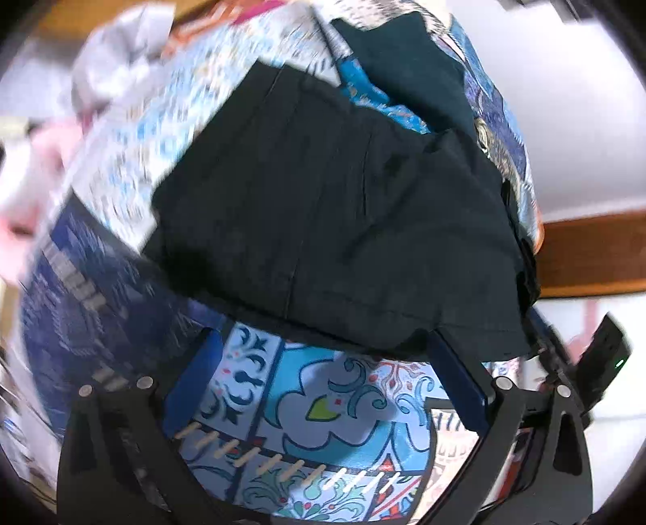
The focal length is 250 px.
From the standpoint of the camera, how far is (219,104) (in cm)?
13.0

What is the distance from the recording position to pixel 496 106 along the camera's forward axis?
47.0cm

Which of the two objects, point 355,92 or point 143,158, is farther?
point 355,92

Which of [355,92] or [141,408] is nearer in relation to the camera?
[141,408]

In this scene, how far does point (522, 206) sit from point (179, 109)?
634 millimetres

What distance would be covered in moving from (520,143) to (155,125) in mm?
807

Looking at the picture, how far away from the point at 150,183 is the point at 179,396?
0.366 feet

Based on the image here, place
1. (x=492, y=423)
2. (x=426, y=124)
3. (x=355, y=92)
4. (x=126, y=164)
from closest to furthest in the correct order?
(x=492, y=423) → (x=126, y=164) → (x=355, y=92) → (x=426, y=124)

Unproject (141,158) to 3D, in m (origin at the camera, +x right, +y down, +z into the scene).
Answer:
(-0.106, -0.061, 0.107)

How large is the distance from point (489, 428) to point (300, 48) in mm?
301

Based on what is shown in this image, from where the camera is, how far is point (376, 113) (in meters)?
0.188

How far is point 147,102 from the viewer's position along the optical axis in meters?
0.109

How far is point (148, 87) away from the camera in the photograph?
11.2 cm

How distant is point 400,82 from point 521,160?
0.495m

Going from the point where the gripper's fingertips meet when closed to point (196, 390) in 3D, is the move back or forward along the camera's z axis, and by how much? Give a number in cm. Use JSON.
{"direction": "back", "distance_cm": 5.6}

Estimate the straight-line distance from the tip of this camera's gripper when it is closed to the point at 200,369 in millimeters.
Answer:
69

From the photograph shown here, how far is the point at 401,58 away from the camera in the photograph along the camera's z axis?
0.835ft

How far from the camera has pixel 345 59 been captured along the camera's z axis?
20.3 centimetres

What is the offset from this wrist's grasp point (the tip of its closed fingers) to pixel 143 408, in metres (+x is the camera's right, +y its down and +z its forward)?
(-0.053, 0.009, -0.082)

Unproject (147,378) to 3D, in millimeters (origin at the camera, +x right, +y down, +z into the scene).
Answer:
(-61, 41, 63)

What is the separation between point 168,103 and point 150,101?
0.052ft

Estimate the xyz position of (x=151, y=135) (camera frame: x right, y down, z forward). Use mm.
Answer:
(-105, -77, 110)

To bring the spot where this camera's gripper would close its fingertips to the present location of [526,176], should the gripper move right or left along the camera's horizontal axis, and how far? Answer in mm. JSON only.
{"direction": "right", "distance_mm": 547}

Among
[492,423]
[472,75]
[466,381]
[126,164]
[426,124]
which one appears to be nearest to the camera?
[492,423]

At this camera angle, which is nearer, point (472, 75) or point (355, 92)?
point (355, 92)

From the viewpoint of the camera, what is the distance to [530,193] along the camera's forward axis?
1.520 ft

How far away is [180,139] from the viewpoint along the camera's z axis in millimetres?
118
